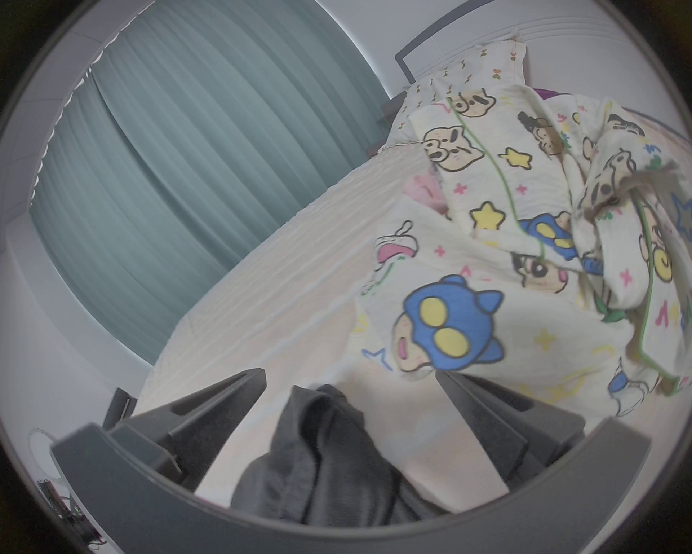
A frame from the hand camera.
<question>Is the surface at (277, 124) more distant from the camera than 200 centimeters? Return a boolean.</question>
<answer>false</answer>
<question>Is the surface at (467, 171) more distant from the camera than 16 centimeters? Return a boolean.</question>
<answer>false</answer>
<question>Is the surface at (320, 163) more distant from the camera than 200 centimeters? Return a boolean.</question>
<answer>false</answer>
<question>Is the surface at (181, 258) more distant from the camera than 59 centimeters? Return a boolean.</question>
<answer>true</answer>
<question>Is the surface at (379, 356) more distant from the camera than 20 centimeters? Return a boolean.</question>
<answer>false</answer>
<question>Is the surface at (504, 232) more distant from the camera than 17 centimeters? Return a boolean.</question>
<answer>false</answer>
